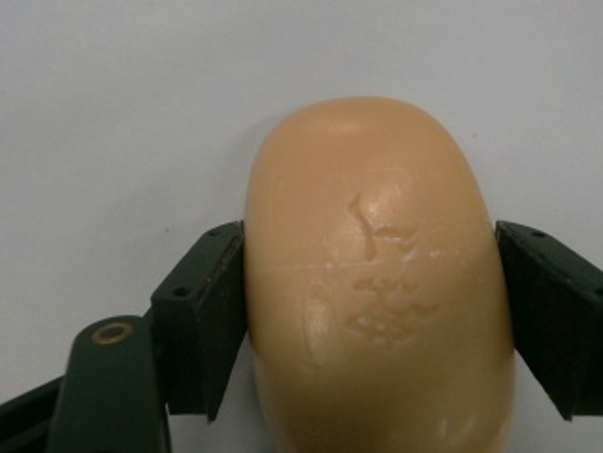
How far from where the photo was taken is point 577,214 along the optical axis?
114 millimetres

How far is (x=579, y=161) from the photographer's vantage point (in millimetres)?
119

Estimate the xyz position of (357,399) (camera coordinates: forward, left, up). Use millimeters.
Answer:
(69, -10, -29)

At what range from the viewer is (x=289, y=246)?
78 mm

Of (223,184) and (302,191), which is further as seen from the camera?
(223,184)

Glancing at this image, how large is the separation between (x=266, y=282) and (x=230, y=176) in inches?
1.99

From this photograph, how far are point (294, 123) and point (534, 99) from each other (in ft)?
0.28

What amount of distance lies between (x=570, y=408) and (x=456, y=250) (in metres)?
0.03

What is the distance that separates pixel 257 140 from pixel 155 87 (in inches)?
1.44

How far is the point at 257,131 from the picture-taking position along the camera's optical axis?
0.12 m

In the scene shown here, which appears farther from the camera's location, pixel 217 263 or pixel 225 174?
pixel 225 174

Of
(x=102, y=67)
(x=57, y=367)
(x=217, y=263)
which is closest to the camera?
(x=217, y=263)

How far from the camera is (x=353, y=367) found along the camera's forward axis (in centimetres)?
7.0

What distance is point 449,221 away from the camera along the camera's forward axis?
77 millimetres

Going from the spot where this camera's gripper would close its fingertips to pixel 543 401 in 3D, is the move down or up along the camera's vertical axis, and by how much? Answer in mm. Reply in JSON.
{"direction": "down", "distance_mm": 37}

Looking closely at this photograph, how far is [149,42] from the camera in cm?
13.4

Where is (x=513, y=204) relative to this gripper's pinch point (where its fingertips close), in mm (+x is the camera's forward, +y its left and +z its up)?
(3, -45, 14)

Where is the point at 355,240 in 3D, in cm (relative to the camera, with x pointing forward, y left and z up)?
(7.6, -1.0, -0.3)

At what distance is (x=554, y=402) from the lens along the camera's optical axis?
7.1 centimetres

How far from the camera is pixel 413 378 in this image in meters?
0.07

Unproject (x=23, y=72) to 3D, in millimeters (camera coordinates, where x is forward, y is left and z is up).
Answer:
(131, 85, 47)

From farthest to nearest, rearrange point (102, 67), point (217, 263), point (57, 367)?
1. point (102, 67)
2. point (57, 367)
3. point (217, 263)

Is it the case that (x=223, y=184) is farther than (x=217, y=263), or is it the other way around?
(x=223, y=184)

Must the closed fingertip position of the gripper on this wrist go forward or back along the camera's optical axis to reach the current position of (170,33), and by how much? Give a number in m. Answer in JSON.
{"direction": "forward", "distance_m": 0.022}

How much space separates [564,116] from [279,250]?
10.6cm

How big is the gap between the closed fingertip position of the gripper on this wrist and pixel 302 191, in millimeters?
38
